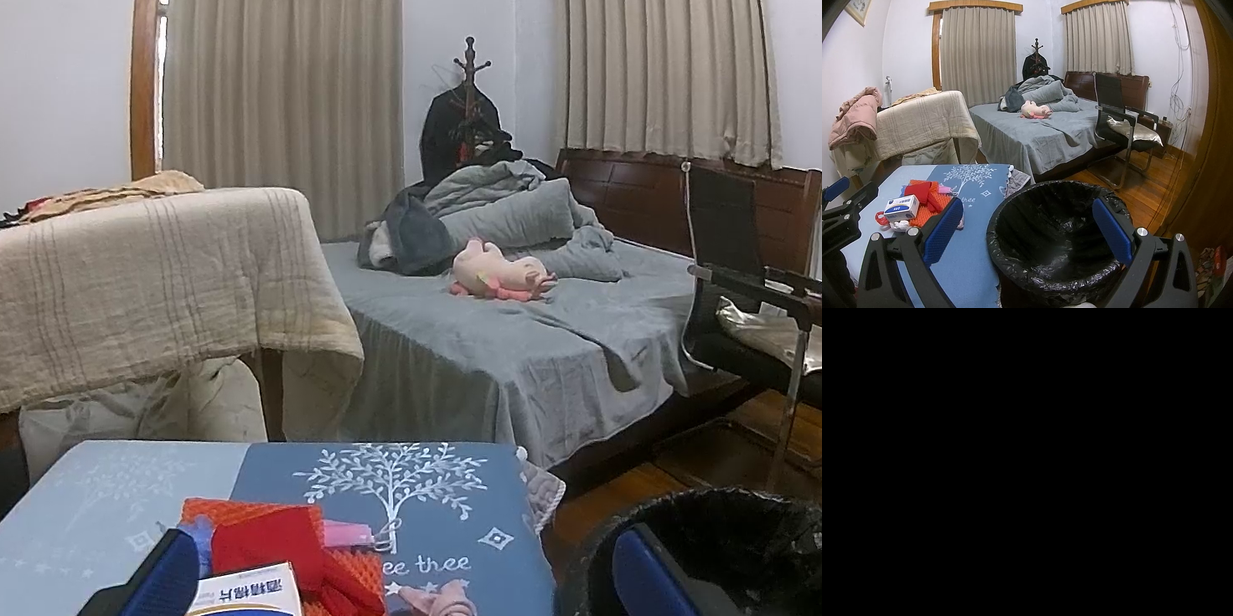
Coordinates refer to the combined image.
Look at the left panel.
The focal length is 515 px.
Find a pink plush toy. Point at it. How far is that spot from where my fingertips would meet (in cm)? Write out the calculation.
Where the fingertips would meet: pixel (405, 517), depth: about 13.1 cm
Pink plush toy: pixel (498, 271), depth: about 141.6 cm
Ahead = object depth - fingertip depth = 141.6 - 13.1 = 128.5 cm
Right of the fingertips: about 26.1 cm
Down from the fingertips: about -34.8 cm
Distance = sqrt(ahead^2 + right^2 + down^2) = sqrt(128.5^2 + 26.1^2 + (-34.8)^2) = 135.7 cm
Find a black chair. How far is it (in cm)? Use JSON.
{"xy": [726, 218], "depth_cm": 129.2}
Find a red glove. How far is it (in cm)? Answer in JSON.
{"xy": [305, 555], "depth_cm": 35.0}
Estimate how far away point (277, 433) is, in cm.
98.3
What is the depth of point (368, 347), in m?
1.433
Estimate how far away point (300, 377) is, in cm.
91.5
